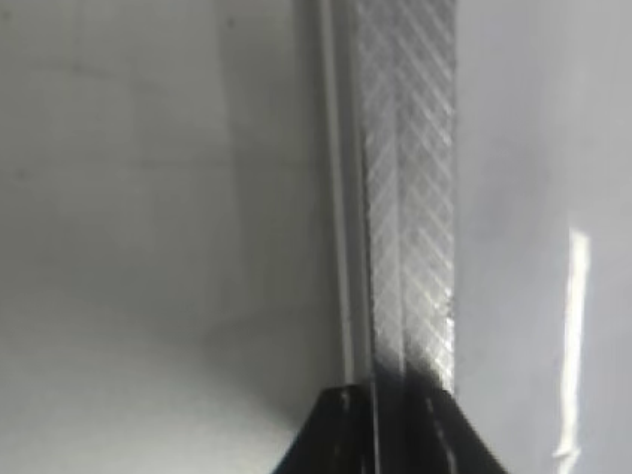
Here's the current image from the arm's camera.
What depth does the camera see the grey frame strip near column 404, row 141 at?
4.1 in.
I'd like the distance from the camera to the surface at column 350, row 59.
4.0 in.
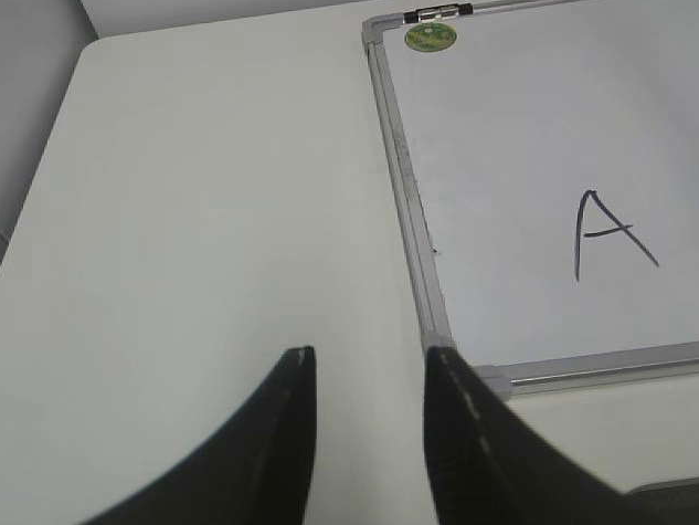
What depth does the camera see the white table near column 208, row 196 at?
19.1 in.
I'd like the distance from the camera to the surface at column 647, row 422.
13.1 in.
